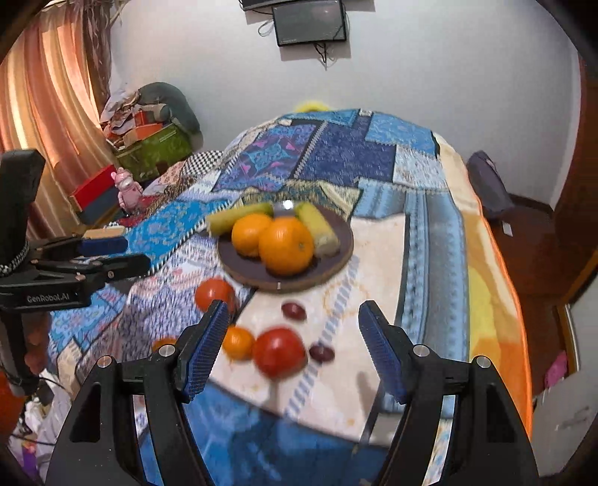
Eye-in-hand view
### What's nearer the camera in this picture, the point at 351,361 or the plate @ 329,261?
the point at 351,361

### What's nearer the camera in this picture, the point at 274,55 or the point at 469,364?
the point at 469,364

### What's nearer the camera in this picture, the point at 264,107 or the point at 115,181?
the point at 115,181

### What's nearer the camera in this picture, the point at 194,141 or the point at 326,133?
the point at 326,133

